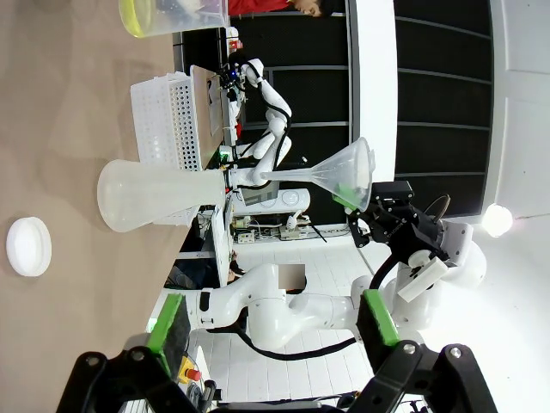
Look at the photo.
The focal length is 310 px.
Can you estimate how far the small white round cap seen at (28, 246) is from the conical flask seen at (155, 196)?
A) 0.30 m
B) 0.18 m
B
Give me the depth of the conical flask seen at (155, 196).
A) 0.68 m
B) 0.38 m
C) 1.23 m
B
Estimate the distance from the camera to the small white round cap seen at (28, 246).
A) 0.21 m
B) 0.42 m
A
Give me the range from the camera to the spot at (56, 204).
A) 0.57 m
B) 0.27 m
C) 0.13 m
B
